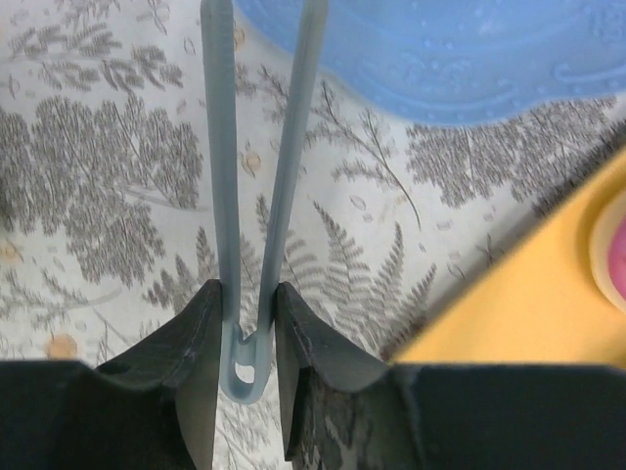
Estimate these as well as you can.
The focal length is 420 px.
In the direction the fingers point, how far is the yellow tray located at (533,315) ahead of the jaws?
=> 2.2 cm
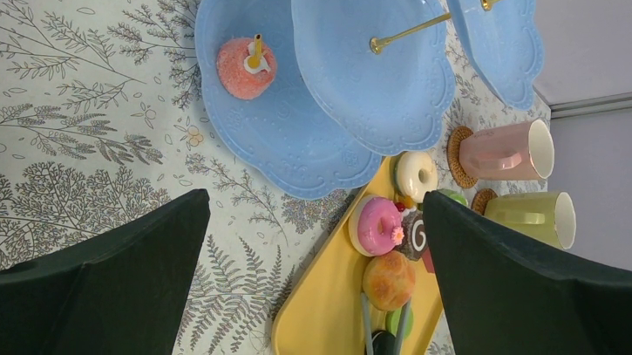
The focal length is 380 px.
In the direction the fingers point, how far is the pink doughnut located at (375,223) ahead of the jaws?
=> 11.8 cm
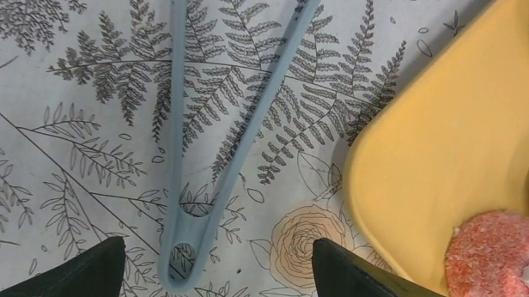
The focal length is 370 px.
In the direction the fingers point, how far is the yellow tray located at (455,154) ahead of the jaws?
=> 4.8 cm
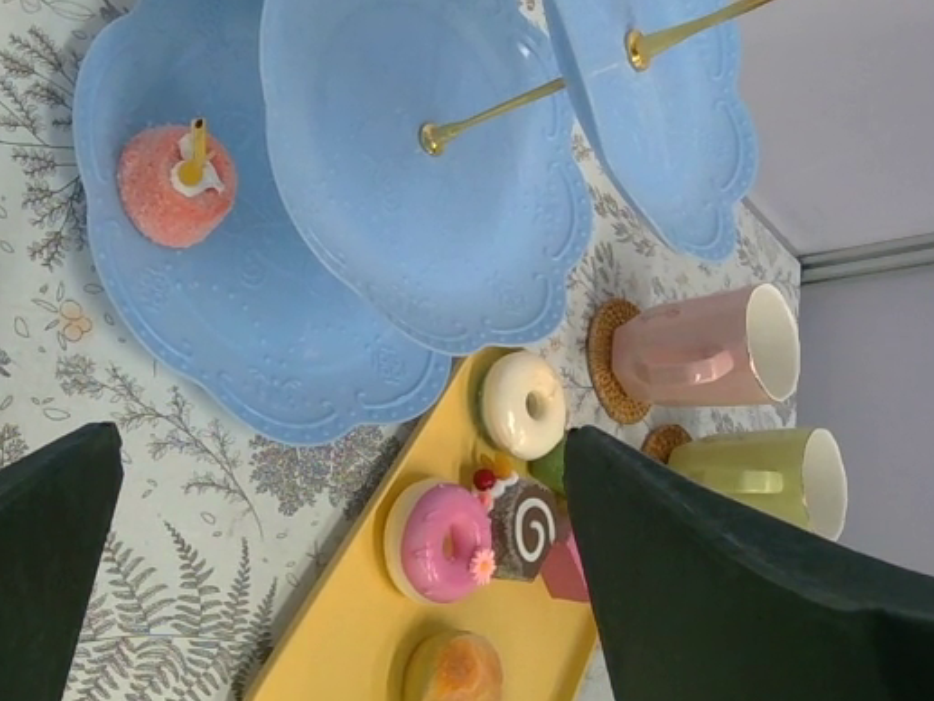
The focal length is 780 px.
In the direction the fingers point, how far is the pink mug located at (703,351) ahead of the jaws?
=> 24.7 cm
